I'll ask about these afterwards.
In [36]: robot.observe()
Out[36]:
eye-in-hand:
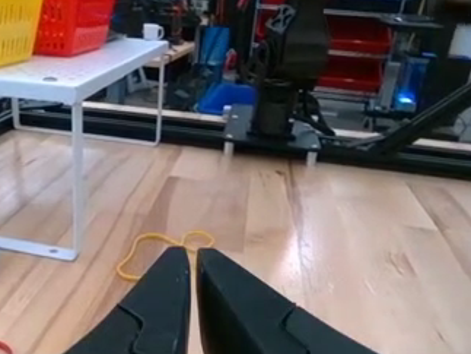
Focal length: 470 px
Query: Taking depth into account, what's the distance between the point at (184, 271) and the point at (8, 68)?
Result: Roughly 0.310 meters.
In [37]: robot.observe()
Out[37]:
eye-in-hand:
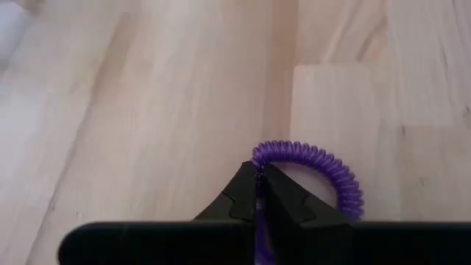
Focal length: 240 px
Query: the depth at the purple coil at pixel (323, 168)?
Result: Roughly 0.095 meters.
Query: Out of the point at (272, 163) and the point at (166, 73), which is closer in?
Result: The point at (272, 163).
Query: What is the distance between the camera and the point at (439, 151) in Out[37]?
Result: Roughly 0.091 meters.
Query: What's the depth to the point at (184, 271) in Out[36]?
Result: Roughly 0.091 meters.
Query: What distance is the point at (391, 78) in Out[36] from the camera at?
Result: Roughly 3.752 meters.
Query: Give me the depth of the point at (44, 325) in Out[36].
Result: Roughly 0.281 meters.
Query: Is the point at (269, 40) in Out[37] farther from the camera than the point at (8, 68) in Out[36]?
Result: No.
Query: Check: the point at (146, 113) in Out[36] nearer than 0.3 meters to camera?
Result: No.
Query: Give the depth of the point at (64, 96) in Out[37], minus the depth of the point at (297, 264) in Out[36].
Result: -0.233 meters.
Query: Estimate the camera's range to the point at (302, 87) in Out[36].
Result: Roughly 0.639 meters.
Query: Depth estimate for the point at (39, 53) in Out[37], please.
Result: Roughly 0.194 meters.
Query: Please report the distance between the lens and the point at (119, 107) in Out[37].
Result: Roughly 0.147 meters.
